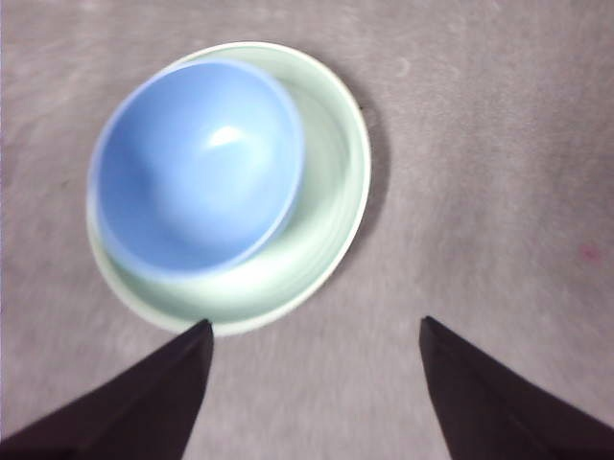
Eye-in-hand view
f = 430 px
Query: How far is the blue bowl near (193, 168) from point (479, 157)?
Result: I get 0.202m.
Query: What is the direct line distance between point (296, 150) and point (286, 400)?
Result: 0.155m or so.
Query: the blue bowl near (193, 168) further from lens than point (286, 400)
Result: Yes
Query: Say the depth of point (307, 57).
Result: Close to 0.298m.
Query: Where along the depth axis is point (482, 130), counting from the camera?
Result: That's 0.283m.
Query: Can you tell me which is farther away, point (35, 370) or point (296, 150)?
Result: Looks like point (35, 370).
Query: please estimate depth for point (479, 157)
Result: Estimated at 0.279m.
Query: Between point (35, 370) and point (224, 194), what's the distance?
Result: I'd say 0.192m.
